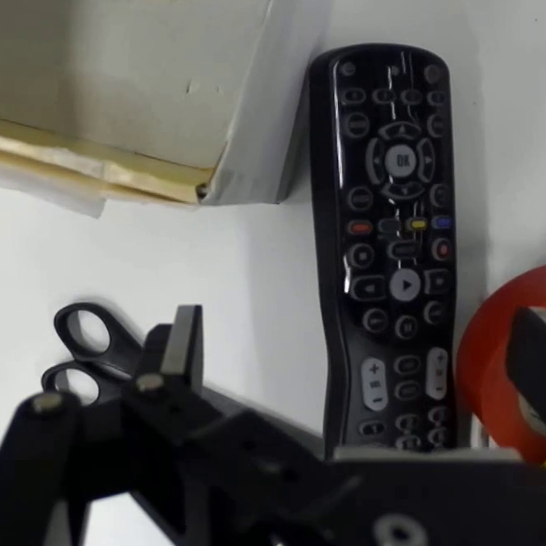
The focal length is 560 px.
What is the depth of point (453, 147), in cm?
20.5
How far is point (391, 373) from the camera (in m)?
0.186
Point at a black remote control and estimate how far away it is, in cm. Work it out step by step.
Pixel: (379, 83)
Opposite edges: (316, 251), (454, 245)
Size in pixels = √((454 - 316)² + (251 - 245)²) = 138 px
True size ≈ 4.5 cm
Depth = focal length · true size / size in pixels = 560 · 4.5 / 138 = 18.3 cm
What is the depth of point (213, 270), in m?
0.236
